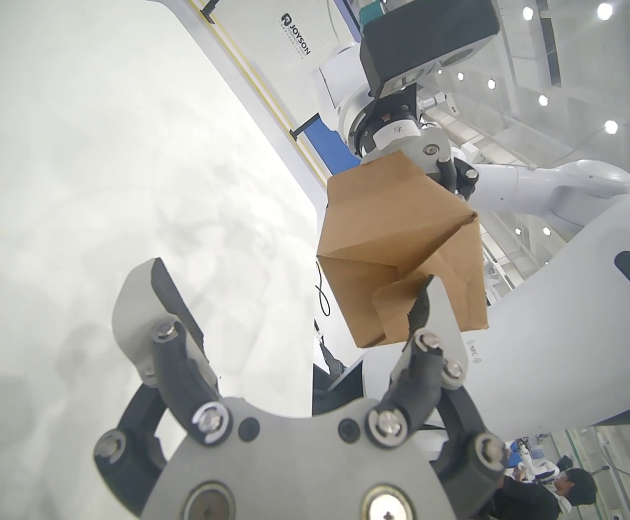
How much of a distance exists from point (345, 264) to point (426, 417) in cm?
8.2

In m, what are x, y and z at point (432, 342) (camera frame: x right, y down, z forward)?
(0.046, 0.028, 0.081)

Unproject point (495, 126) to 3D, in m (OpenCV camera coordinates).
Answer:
(4.080, -2.880, 4.642)

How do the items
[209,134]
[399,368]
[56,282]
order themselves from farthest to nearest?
1. [209,134]
2. [56,282]
3. [399,368]

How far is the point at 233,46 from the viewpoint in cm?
233.8

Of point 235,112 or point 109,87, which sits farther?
point 235,112

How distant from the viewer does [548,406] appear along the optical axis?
298 millimetres

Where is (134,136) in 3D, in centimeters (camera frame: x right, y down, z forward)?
(-19.8, -15.3, 26.9)

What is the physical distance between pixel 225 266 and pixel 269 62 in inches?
118.25

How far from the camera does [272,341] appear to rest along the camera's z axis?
34.2 cm

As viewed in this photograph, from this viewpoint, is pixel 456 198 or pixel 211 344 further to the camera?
pixel 211 344

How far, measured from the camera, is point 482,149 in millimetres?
4816

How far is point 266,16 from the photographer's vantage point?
2121mm

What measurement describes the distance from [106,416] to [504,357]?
0.483 meters

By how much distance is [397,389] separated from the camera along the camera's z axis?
6.9cm

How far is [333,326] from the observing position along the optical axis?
1.834 metres

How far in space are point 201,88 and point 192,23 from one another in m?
2.439

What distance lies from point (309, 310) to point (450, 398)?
40.2 centimetres

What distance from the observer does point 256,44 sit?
2306mm

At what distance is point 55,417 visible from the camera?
0.433 feet

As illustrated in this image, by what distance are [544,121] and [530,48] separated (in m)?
1.199

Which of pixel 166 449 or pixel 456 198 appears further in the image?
pixel 166 449

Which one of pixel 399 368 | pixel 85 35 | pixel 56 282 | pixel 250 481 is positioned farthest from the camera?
pixel 85 35
